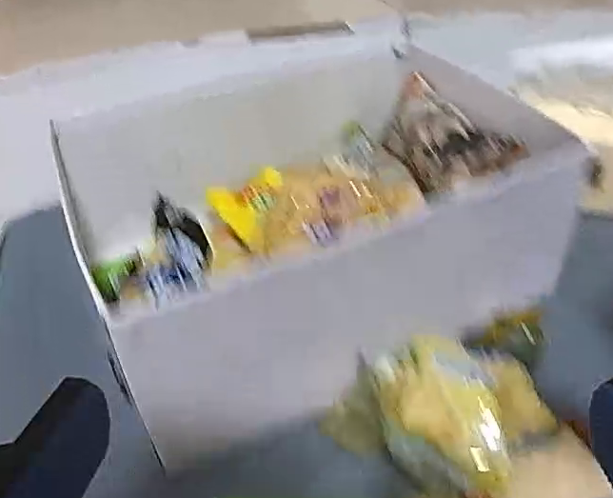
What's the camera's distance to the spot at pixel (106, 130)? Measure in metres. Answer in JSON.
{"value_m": 0.381}
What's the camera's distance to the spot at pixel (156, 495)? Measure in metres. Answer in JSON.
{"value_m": 0.280}
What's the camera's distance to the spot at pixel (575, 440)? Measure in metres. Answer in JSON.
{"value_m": 0.279}
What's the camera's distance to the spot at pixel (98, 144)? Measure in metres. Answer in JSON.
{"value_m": 0.384}
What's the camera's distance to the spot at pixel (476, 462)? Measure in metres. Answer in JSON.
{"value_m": 0.239}
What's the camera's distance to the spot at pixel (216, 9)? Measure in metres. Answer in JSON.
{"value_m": 0.509}
